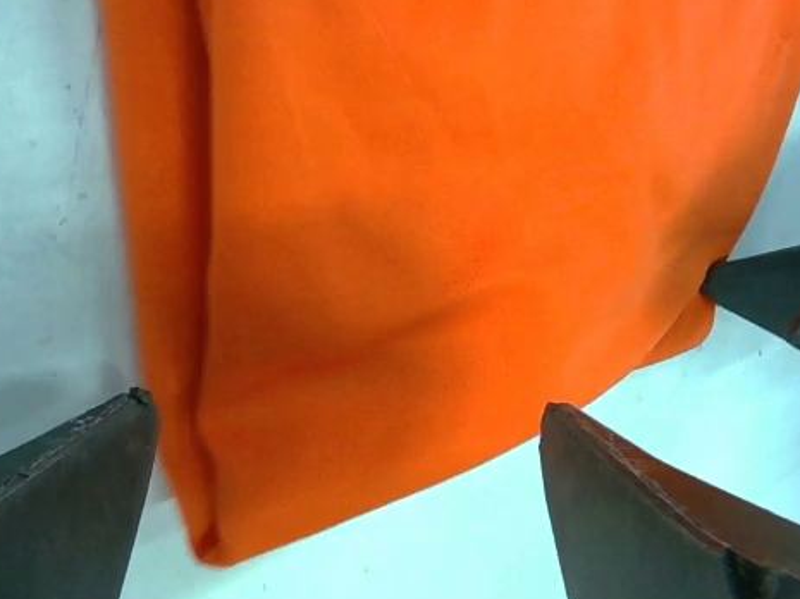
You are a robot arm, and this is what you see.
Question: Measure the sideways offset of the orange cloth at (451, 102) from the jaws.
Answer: Best guess: 2.4 centimeters right.

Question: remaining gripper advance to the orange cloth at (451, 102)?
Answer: Approx. 7.8 centimeters.

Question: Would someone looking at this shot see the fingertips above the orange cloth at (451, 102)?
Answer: No.

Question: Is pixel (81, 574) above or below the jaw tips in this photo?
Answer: Pixel (81, 574) appears below the jaw tips in the photo.

